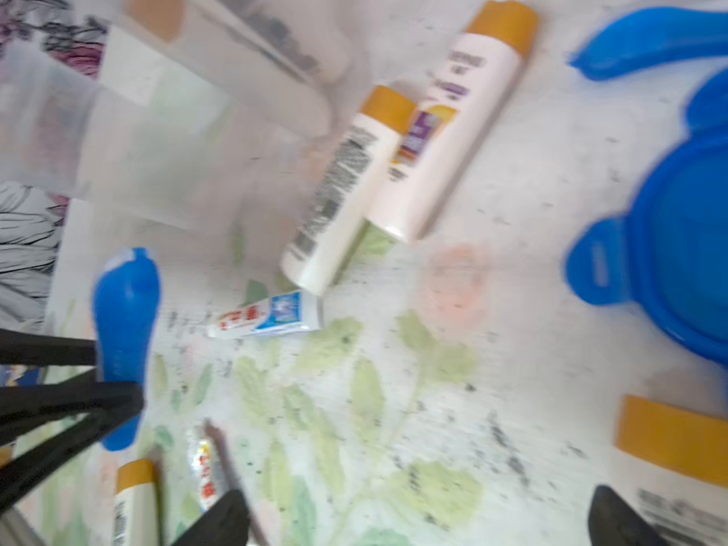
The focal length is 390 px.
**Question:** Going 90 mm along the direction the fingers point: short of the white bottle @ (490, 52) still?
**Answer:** Yes.

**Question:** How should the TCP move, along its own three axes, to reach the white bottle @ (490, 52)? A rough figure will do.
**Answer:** Right: 0.03 m, up: 0.10 m, forward: 0.15 m.

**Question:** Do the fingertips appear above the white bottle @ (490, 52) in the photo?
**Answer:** No.

